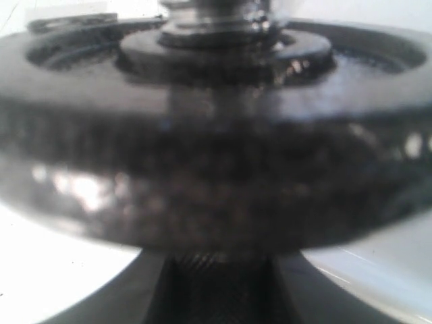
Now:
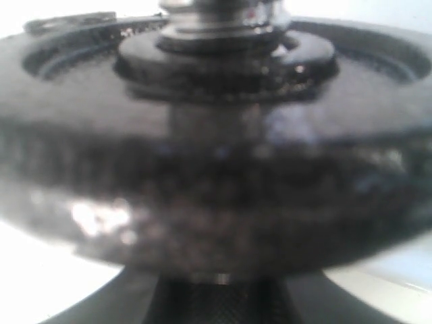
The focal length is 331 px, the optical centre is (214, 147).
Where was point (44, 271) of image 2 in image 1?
[73, 267]
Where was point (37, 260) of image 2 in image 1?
[67, 256]
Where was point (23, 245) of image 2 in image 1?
[56, 239]
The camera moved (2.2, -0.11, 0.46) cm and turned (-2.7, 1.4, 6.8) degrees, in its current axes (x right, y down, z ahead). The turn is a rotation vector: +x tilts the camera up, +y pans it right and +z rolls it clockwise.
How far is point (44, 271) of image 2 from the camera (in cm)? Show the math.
In image 1: (73, 267)
Lens distortion: small
Corrected for the turn = (73, 267) rotated by (2.7, -1.4, -6.8) degrees = (80, 267)
Shift in x = 80 - 44 = 36 px
Pixels from centre = 80 - 214 = -134 px
Depth = (focal length * move right - pixels from centre * move ahead) / shift = (331 * 2.2 - (-134) * 0.46) / 36 = (728.2 - (-61.64)) / 36 = 789.84 / 36 = 21.9 cm
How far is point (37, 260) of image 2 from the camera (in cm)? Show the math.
In image 1: (67, 256)
Lens distortion: small
Corrected for the turn = (67, 256) rotated by (2.7, -1.4, -6.8) degrees = (73, 257)
Shift in x = 73 - 37 = 36 px
Pixels from centre = 73 - 214 = -141 px
Depth = (focal length * move right - pixels from centre * move ahead) / shift = (331 * 2.2 - (-141) * 0.46) / 36 = (728.2 - (-64.86)) / 36 = 793.06 / 36 = 22.0 cm
